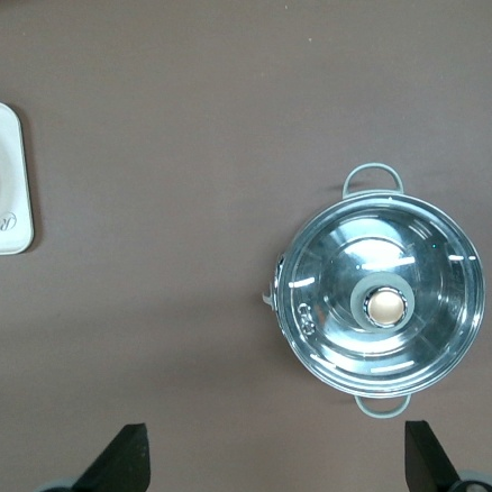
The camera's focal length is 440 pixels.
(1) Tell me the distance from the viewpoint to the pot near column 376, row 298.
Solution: 455 millimeters
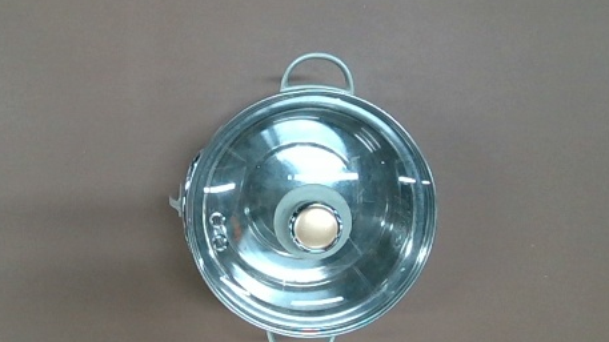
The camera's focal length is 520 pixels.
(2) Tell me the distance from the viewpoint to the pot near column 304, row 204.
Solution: 448 millimeters
